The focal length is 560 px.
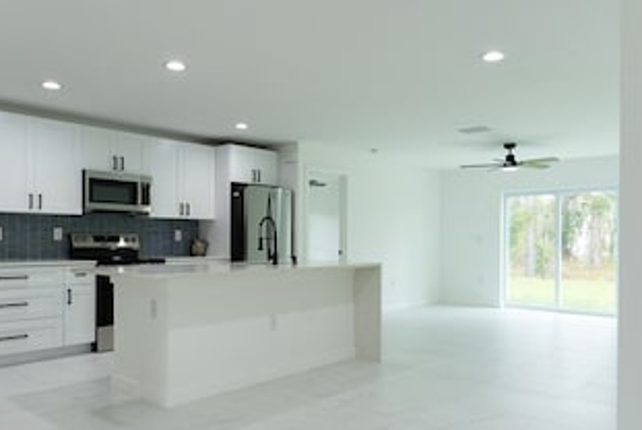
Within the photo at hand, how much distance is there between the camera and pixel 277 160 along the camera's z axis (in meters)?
7.51

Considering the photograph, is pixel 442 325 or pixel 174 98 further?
pixel 442 325

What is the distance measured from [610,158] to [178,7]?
741cm

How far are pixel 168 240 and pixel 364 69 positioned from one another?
11.5 feet

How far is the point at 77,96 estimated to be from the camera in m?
5.07

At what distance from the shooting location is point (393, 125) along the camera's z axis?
632 centimetres

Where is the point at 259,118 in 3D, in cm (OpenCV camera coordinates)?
(-66, -100, 600)

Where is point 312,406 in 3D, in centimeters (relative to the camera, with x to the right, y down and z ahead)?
(-6, 128, 370)

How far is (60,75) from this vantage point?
4.43 metres

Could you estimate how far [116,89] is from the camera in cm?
486

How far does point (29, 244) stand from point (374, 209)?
16.4 ft

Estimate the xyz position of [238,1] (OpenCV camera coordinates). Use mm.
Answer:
(-439, -1122, 3049)

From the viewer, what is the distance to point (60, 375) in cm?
456

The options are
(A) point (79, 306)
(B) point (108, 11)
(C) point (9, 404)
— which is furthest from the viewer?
(A) point (79, 306)

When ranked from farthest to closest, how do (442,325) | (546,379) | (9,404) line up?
(442,325), (546,379), (9,404)

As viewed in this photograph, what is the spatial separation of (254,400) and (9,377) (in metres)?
2.17

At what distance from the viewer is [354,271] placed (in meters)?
5.31

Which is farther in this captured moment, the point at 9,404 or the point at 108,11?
the point at 9,404

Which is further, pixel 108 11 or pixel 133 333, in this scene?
pixel 133 333

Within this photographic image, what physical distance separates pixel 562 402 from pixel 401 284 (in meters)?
5.54

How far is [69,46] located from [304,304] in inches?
102

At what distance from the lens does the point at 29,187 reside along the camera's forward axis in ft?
17.2

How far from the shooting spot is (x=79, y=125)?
18.5 ft
